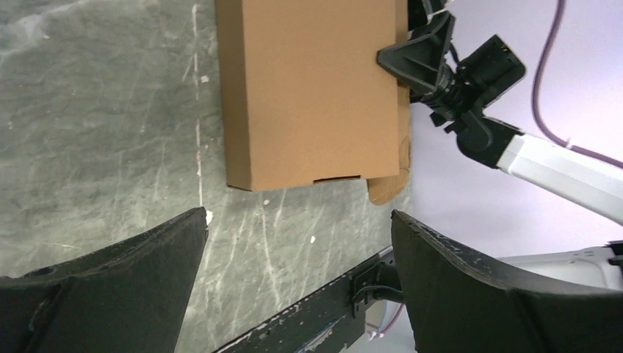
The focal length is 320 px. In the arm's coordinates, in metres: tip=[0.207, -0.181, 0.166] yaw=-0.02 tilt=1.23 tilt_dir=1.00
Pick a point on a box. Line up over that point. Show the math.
Box: at (312, 97)
Where the gripper would land: (131, 205)
Gap right in the picture ≈ 0.122 m
Gap up in the picture ≈ 0.100 m
Picture right, in the arm's axes = (cos(yaw), sin(yaw)) = (cos(-0.02), sin(-0.02)) = (1.000, -0.020)
Picture up, in the arm's axes = (-sin(yaw), cos(yaw)) = (0.020, 1.000)
Move = gap right * picture right + gap up * picture up = 0.122 * (1.000, -0.020) + 0.100 * (0.020, 1.000) = (0.124, 0.098) m
Goal = tip + move = (0.207, -0.181) + (0.124, 0.098) = (0.331, -0.083) m
Length of the move = sqrt(0.124^2 + 0.098^2) = 0.158 m
Lined up already (within 0.02 m)? 0.158 >= 0.02, so no
